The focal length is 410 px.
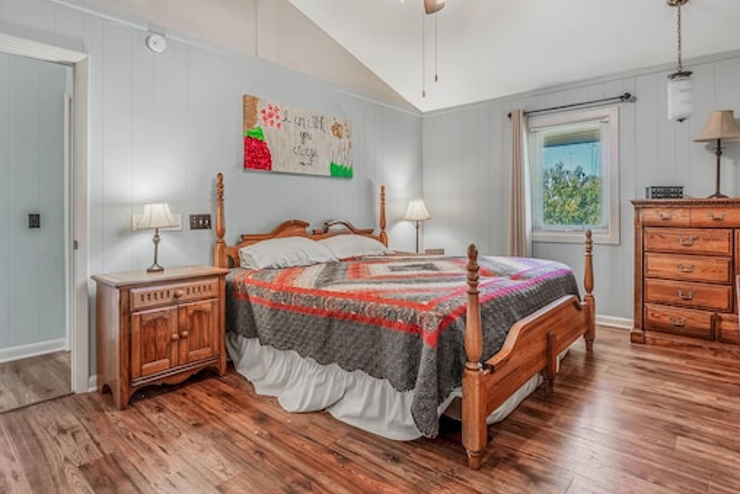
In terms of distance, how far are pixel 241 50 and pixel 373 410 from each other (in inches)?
123

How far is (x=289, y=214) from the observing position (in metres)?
4.01

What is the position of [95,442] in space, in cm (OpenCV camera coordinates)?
(-139, 98, 221)

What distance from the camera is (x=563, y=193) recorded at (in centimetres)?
447

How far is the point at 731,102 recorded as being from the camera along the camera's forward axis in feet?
11.1

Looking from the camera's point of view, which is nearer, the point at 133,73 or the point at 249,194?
the point at 133,73

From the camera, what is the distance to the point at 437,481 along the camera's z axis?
1811 mm

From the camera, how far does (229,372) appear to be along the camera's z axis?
3.13m

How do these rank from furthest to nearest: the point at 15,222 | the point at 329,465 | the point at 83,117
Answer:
1. the point at 15,222
2. the point at 83,117
3. the point at 329,465

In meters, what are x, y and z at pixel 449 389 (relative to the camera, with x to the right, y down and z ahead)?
(0.38, 0.67, 1.97)

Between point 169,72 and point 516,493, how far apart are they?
3.48 m

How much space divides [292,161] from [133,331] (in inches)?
80.4

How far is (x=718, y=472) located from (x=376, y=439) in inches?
60.7

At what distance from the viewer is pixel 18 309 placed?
11.5 feet

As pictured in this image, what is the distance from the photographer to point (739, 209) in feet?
9.93

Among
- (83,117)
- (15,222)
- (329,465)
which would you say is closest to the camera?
(329,465)

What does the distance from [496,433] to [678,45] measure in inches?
138

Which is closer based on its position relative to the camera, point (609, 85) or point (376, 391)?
point (376, 391)

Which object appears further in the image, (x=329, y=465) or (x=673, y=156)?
(x=673, y=156)

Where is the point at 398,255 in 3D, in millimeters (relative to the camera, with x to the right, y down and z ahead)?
(292, 76, 4103)

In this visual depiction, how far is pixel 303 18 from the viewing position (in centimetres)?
402

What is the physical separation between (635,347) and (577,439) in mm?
1797

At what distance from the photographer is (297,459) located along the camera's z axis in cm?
200
